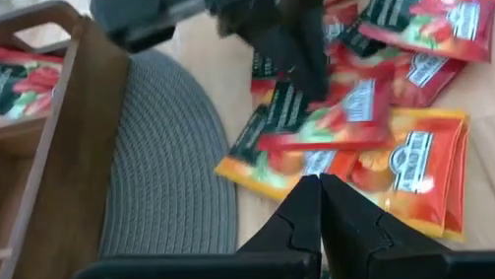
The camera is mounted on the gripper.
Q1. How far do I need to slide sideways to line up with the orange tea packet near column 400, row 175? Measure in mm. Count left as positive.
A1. -44

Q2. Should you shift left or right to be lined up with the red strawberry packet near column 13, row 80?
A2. left

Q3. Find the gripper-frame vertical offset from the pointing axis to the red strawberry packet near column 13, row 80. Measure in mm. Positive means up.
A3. 11

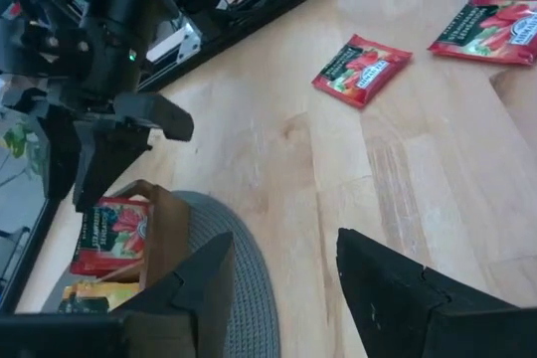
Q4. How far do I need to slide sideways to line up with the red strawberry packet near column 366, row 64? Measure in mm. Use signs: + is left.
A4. -95

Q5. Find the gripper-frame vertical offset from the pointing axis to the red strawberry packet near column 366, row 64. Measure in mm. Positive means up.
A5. 57

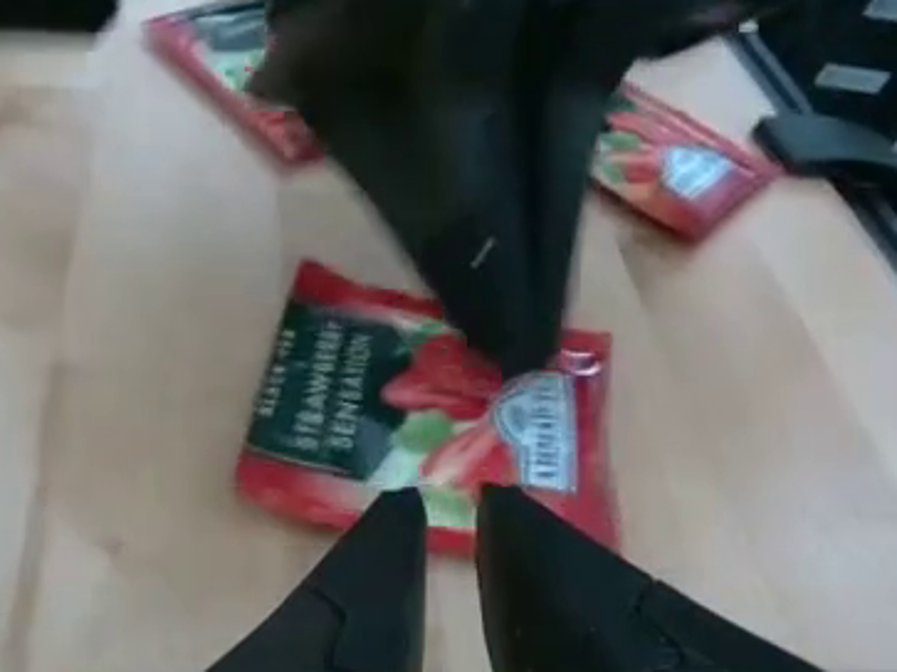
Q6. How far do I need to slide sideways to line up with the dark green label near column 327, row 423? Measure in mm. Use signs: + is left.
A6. 19

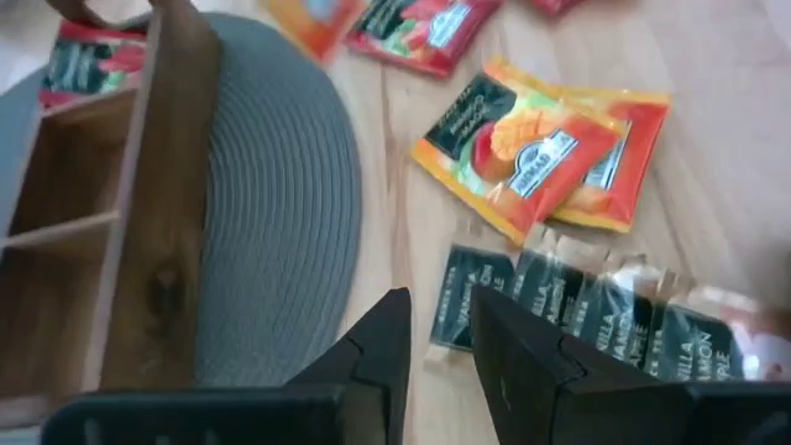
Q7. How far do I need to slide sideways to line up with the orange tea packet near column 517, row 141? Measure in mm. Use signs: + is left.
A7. -42

